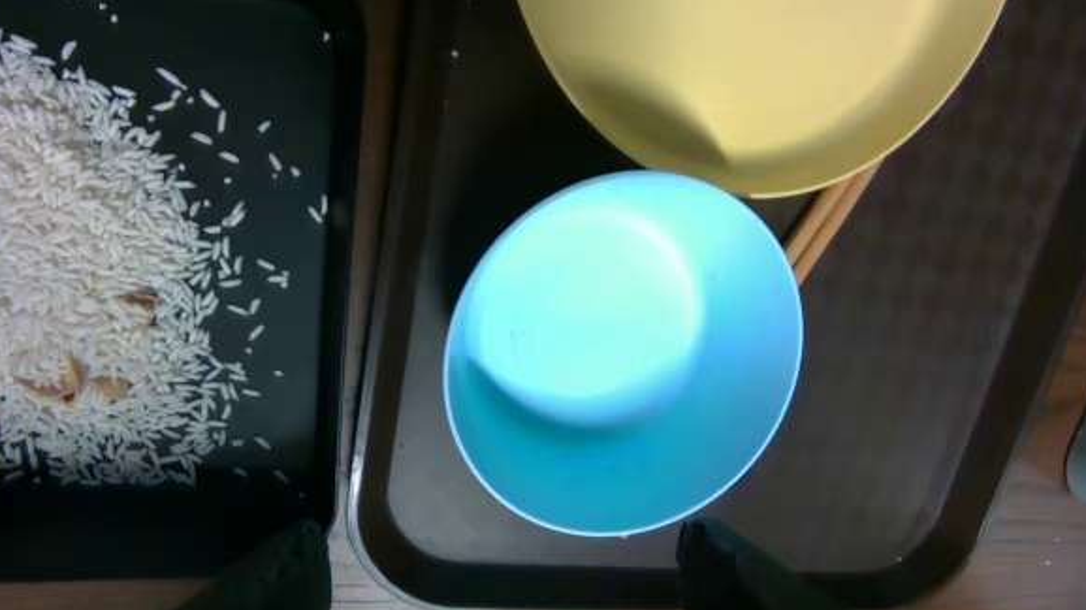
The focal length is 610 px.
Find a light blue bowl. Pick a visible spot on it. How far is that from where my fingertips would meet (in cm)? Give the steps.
Where the fingertips would meet: pixel (493, 550), depth ≈ 9.5 cm
Light blue bowl: pixel (627, 326), depth ≈ 23.7 cm
Ahead = object depth - fingertip depth = 23.7 - 9.5 = 14.2 cm
Right of the fingertips ≈ 5.0 cm
Down from the fingertips ≈ -3.7 cm
Distance = √(ahead² + right² + down²) = √(14.2² + 5.0² + (-3.7)²) = 15.5 cm
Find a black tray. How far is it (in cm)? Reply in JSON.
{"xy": [943, 283], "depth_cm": 26.6}
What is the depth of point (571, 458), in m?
0.235
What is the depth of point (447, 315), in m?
0.225
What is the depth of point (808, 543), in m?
0.290
